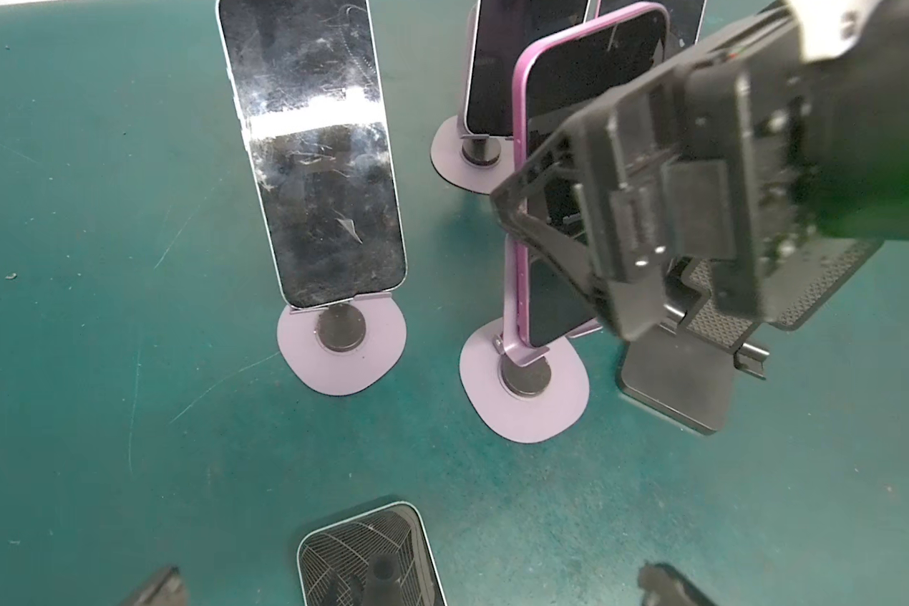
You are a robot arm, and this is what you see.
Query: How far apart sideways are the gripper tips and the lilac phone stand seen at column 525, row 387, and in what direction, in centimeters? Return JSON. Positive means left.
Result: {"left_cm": -7.8}
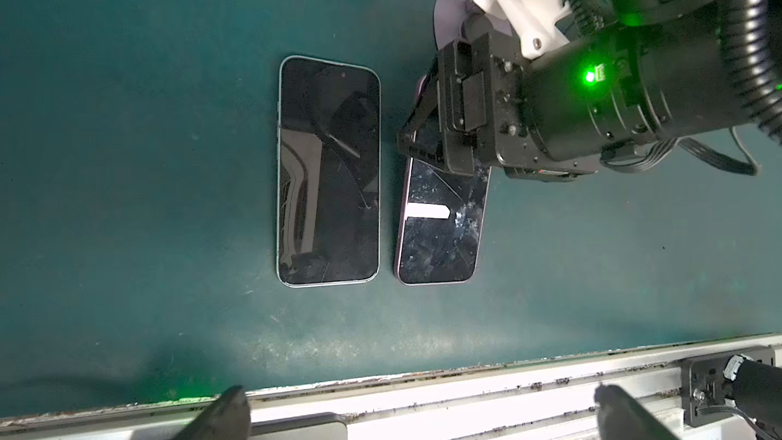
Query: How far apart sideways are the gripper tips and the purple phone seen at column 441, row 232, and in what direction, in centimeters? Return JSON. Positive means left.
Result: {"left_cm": -2.0}
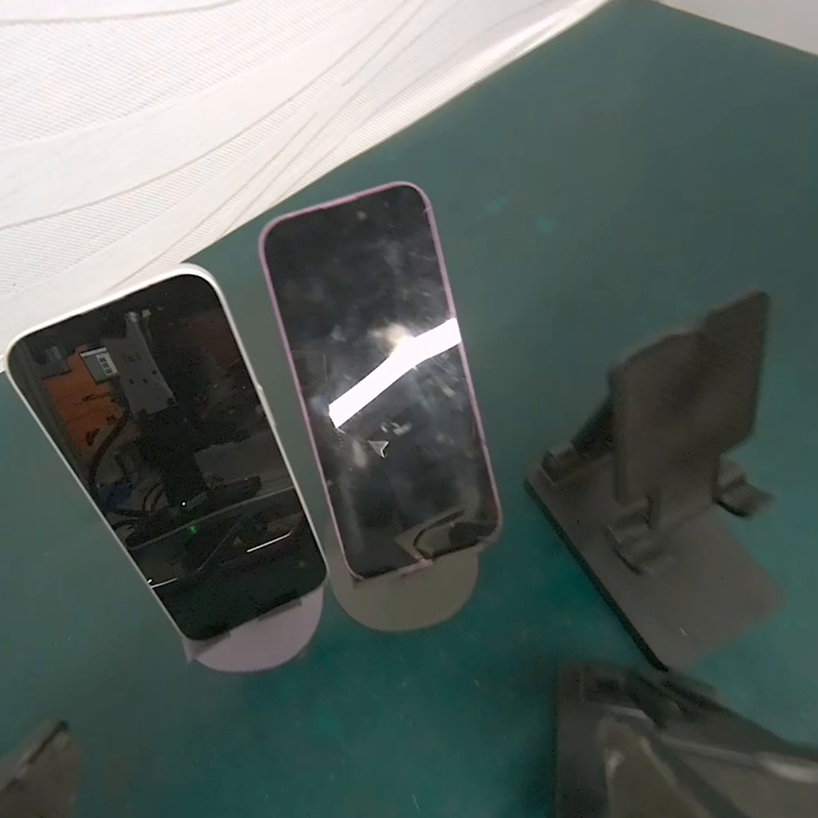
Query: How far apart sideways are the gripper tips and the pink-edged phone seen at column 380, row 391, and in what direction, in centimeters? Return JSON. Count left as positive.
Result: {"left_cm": -2.1}
